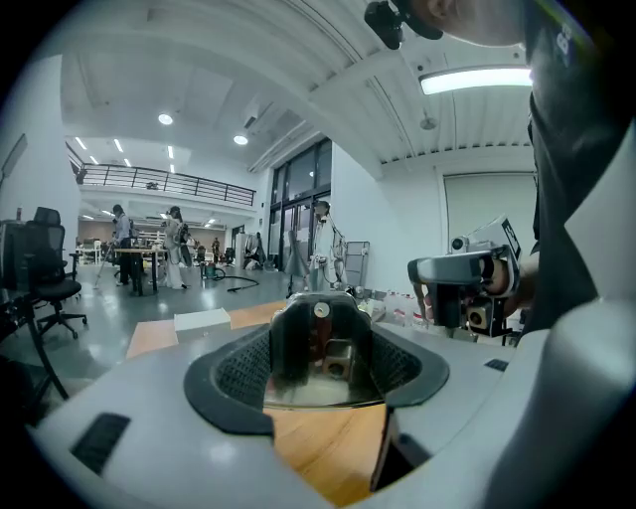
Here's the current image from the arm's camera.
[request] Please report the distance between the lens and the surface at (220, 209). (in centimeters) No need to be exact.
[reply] 497
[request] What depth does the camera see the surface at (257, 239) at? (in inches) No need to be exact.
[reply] 217
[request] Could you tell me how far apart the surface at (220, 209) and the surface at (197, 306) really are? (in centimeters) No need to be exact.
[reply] 455
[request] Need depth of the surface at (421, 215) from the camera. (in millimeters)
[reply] 2220
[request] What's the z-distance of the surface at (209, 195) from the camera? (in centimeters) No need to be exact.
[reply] 455
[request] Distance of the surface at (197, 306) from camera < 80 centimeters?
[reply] no
